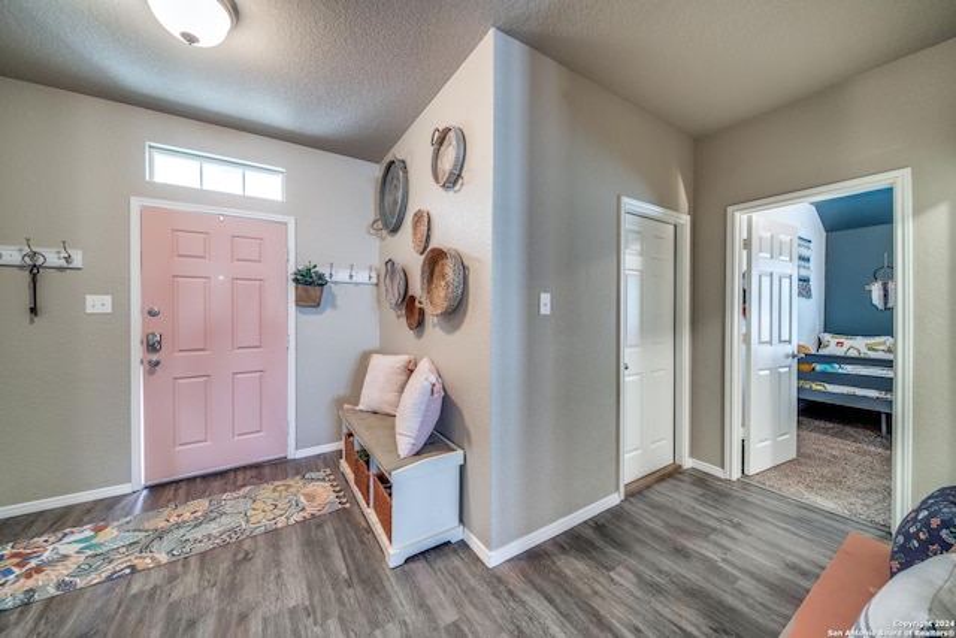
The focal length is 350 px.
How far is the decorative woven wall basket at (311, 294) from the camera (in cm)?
288.9
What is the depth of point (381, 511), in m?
1.874
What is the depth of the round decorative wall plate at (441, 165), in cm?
200.0
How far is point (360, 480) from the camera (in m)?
2.211
